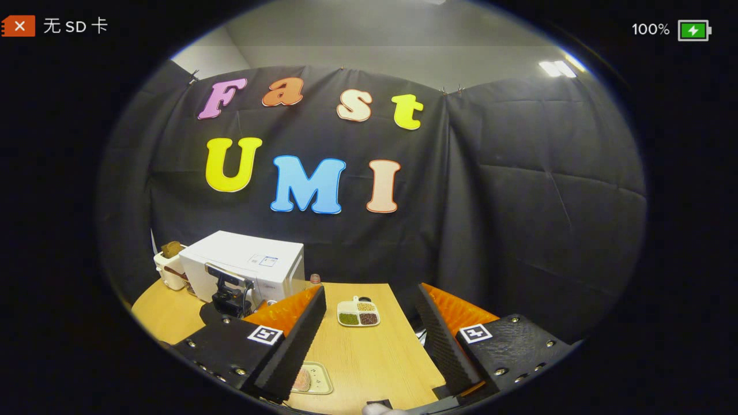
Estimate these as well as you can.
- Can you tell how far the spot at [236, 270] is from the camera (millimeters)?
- The camera is 393 mm from the spot at [236, 270].
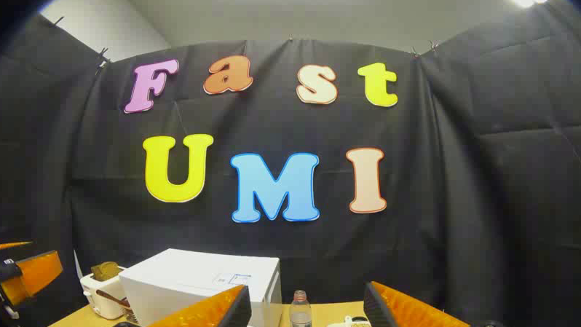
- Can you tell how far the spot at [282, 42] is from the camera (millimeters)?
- The camera is 1031 mm from the spot at [282, 42].
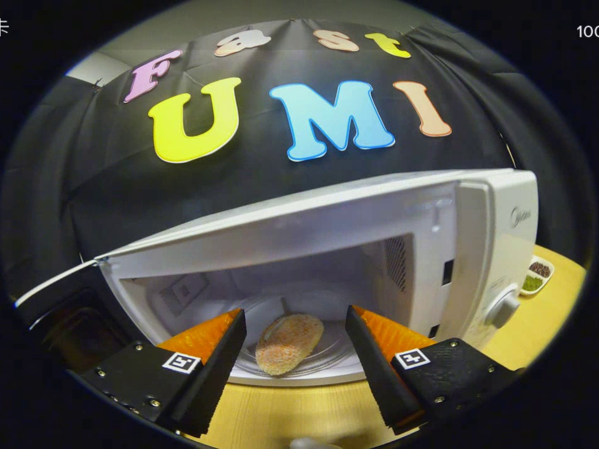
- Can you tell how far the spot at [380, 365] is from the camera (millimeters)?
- The camera is 66 mm from the spot at [380, 365].
